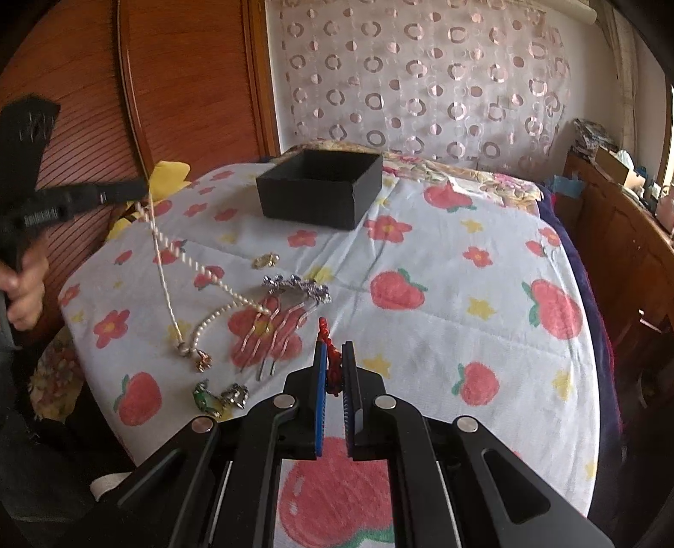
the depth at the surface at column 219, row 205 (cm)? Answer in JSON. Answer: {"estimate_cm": 37.8}
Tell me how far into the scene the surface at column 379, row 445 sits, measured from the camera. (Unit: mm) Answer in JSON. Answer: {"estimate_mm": 64}
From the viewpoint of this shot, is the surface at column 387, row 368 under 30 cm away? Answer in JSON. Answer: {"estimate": true}
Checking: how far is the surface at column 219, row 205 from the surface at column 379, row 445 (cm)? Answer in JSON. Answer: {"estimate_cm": 40.4}
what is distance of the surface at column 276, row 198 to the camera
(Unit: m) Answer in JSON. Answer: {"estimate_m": 0.303}
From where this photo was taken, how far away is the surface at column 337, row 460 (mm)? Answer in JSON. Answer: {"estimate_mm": 124}
